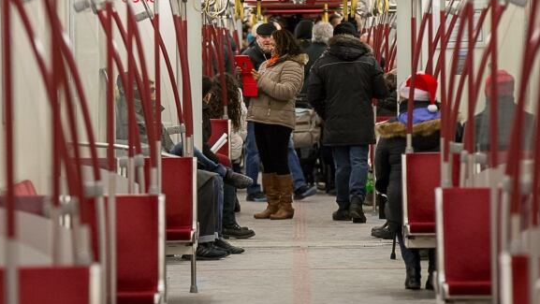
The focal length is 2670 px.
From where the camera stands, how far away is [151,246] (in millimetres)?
12412

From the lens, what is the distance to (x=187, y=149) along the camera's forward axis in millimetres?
16114

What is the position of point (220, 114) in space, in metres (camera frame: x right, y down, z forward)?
(-0.42, -0.32, 22.50)

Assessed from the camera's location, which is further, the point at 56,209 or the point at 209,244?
the point at 209,244

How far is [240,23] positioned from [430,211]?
19574mm

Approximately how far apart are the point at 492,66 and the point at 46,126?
2119mm

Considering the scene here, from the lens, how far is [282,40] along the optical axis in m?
23.5

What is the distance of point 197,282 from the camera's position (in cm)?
1766

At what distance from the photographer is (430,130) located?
16883 mm

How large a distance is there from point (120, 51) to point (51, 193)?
701 cm

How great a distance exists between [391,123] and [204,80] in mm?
4684

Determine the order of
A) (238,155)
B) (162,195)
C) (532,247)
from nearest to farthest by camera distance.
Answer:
(532,247) < (162,195) < (238,155)

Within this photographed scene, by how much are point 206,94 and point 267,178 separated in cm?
258

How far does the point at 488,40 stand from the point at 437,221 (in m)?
0.97

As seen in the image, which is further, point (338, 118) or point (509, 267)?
point (338, 118)

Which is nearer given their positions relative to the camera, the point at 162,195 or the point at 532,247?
the point at 532,247

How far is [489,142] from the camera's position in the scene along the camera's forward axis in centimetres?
1282

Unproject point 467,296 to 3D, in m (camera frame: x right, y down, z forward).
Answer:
(0.91, 0.67, 12.30)

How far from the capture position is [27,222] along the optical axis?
31.0 ft

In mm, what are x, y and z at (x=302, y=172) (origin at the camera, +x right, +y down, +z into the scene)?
(357, 224, 29077)

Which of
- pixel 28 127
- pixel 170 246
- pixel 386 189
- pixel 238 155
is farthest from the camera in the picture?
pixel 238 155

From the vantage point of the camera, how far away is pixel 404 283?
17.2 meters

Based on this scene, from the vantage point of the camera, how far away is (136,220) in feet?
40.9
